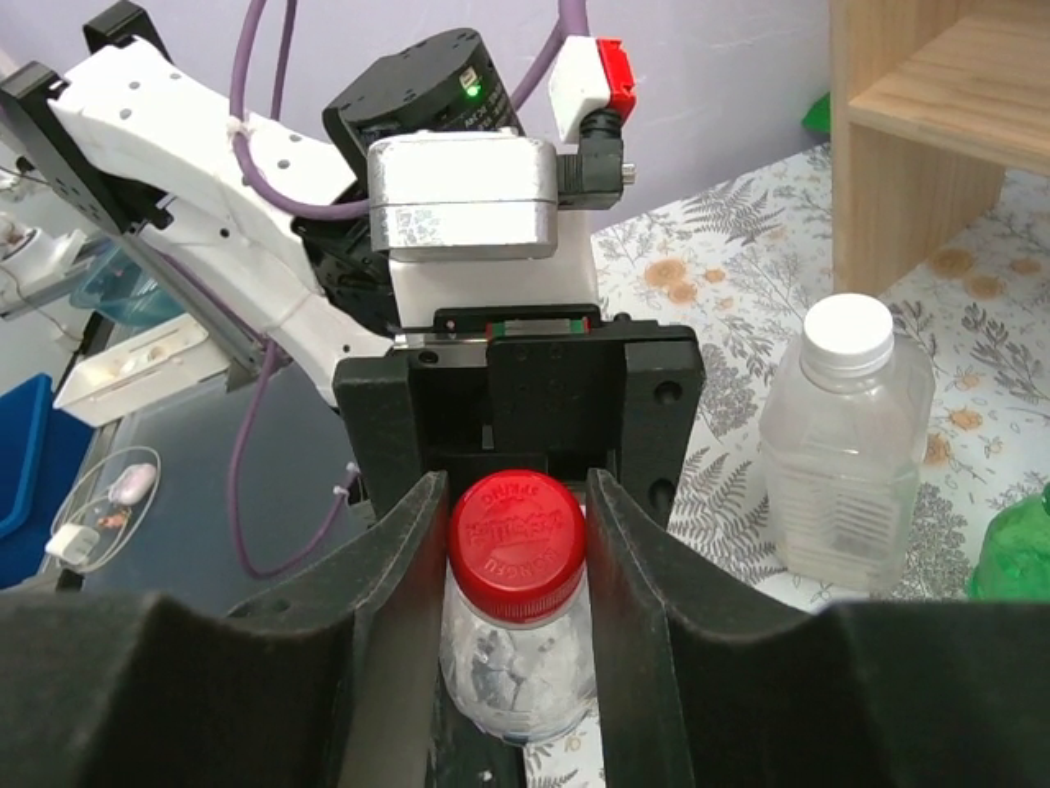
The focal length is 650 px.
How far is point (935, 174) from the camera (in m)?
0.52
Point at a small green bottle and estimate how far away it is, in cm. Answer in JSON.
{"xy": [1011, 570], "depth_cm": 33.4}
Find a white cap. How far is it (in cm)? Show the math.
Position in the image: (847, 329)
Edge pixels: (847, 294), (847, 378)
Size in the image = 378 − 294 = 84 px
Real size ≈ 4.1 cm
Distance from the camera = focal length × real size / size in the image = 650 × 4.1 / 84 = 31.7 cm
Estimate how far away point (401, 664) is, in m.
0.09
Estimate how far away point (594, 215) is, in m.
0.81
